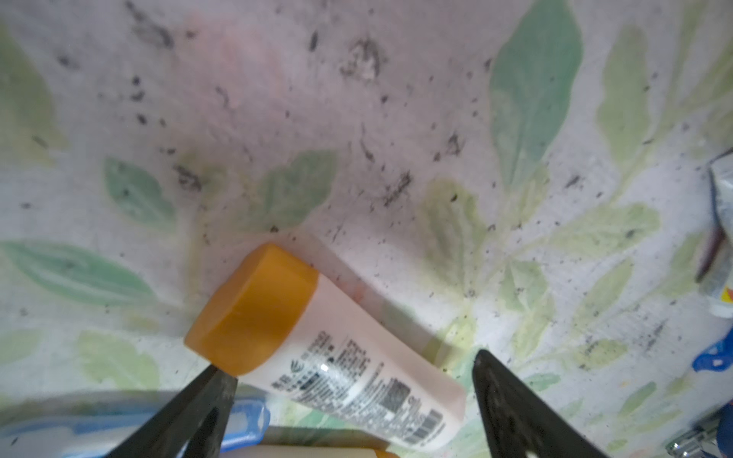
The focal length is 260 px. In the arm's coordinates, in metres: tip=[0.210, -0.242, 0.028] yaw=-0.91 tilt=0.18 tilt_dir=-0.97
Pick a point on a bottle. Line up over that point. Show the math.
Bottle: at (281, 329)
Where the gripper would land: (358, 367)
Offset right in the picture ≈ -0.024 m
Offset up in the picture ≈ 0.030 m
Picture right, in the arm's axes = (cos(yaw), sin(yaw)) = (cos(-0.91), sin(-0.91)) = (0.614, -0.790)
Picture up, in the arm's axes = (-sin(yaw), cos(yaw)) = (0.790, 0.614)
Move = offset right × picture right + offset up × picture up = -0.024 × (0.614, -0.790) + 0.030 × (0.790, 0.614) = (0.009, 0.037) m
Goal = tip + move = (0.210, -0.242) + (0.009, 0.037) = (0.219, -0.205) m
Length of the move = √(0.009² + 0.037²) = 0.038 m
Already lined up (within 0.02 m)? 0.038 ≥ 0.02, so no
